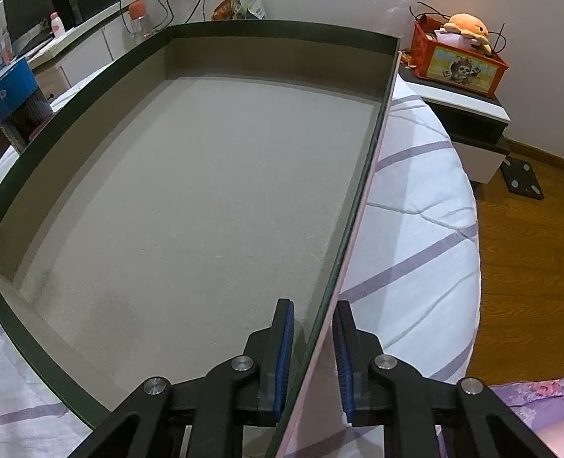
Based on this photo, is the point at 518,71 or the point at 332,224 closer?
the point at 332,224

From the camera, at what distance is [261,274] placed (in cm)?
14.4

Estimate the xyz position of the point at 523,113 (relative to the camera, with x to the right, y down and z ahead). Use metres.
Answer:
(1.158, -0.588, 0.947)

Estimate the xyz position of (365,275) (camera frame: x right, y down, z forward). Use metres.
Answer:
(0.043, 0.024, 0.143)

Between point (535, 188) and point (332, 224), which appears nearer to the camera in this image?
point (332, 224)

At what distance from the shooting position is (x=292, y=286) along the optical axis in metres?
0.14

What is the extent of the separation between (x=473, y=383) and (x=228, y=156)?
0.604ft

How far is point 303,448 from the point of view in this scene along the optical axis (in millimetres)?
99

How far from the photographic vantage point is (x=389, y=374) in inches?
2.68

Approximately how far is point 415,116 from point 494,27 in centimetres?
109.7

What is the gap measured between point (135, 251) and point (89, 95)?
0.15 meters

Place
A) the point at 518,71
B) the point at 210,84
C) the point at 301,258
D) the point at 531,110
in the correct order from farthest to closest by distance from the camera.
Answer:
1. the point at 531,110
2. the point at 518,71
3. the point at 210,84
4. the point at 301,258

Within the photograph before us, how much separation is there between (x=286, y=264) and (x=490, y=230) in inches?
44.54

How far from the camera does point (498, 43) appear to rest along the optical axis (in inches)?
27.30

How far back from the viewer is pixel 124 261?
15.3 cm

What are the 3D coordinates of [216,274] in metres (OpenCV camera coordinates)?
(-0.034, 0.023, 0.146)

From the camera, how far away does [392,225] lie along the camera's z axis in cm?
15.7

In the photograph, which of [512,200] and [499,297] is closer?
[499,297]

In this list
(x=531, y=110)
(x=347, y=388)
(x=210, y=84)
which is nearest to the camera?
(x=347, y=388)

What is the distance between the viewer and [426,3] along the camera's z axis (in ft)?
2.33

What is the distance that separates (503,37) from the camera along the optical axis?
0.66 metres

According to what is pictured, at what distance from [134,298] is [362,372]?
0.412 ft

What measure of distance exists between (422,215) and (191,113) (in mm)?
198
